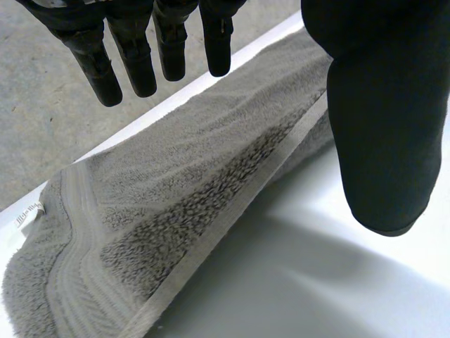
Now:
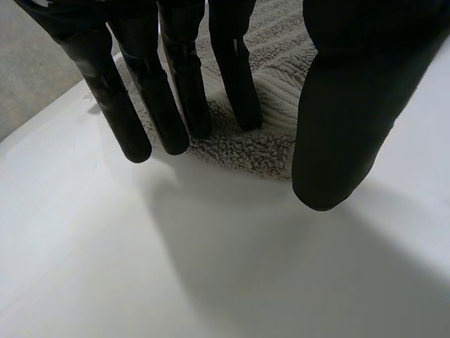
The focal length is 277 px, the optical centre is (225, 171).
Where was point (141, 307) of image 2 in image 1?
out of view
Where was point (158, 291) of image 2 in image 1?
out of view
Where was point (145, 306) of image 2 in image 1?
out of view
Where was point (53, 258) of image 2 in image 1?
out of view
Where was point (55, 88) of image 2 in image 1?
[6, 197]
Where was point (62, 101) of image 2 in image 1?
[10, 211]
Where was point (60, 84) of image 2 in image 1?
[11, 193]
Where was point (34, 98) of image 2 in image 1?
out of view
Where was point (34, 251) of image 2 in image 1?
out of view
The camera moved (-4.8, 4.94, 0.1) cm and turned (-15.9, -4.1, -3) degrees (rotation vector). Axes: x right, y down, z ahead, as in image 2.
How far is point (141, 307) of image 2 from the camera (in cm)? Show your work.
Match in image 1: out of view, so can't triangulate
Depth by eye: about 15.9 cm
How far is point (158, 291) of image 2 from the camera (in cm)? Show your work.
Match in image 1: out of view, so can't triangulate
Depth by eye: about 16.2 cm
